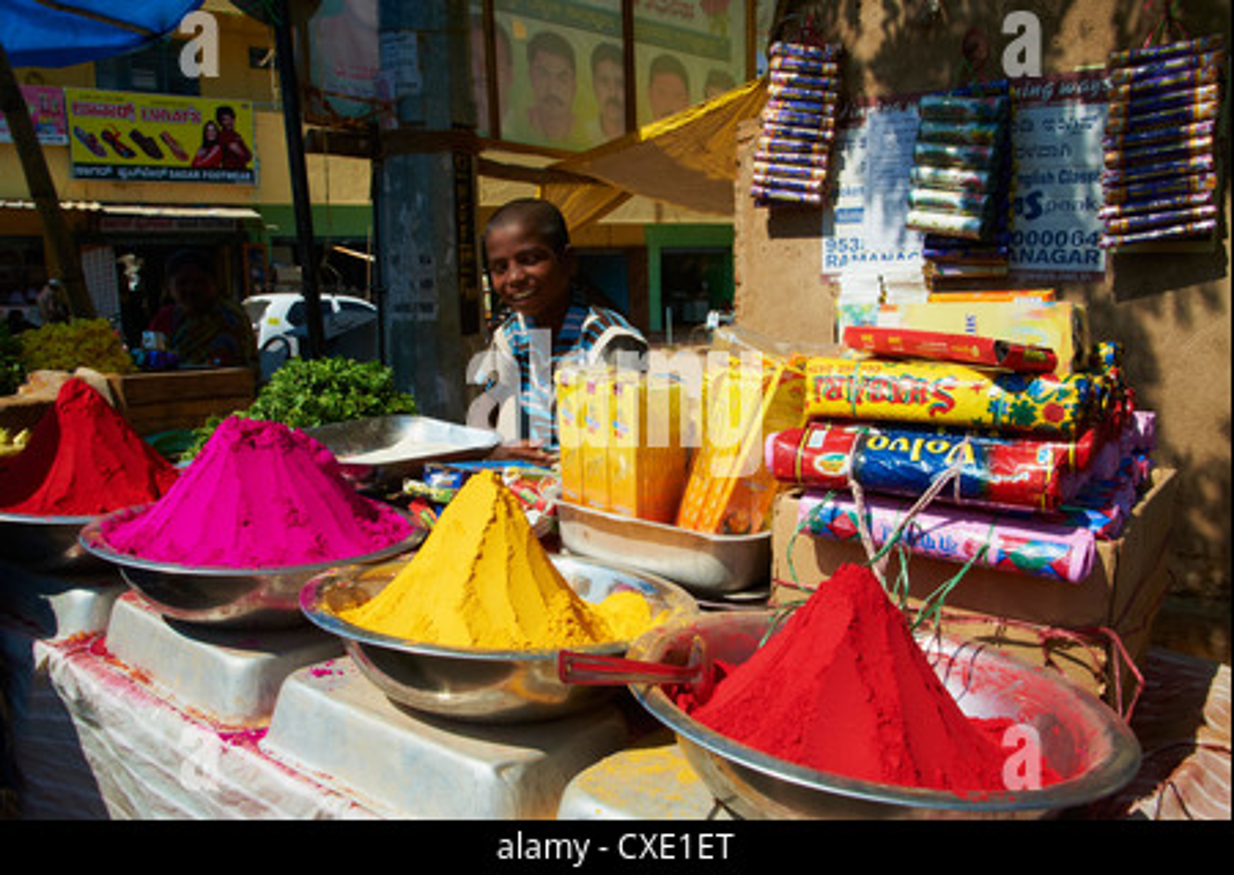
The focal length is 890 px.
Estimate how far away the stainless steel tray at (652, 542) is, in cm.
126.9
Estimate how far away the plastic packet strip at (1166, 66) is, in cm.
241.4
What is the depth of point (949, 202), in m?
2.860
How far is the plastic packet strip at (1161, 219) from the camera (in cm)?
249.4
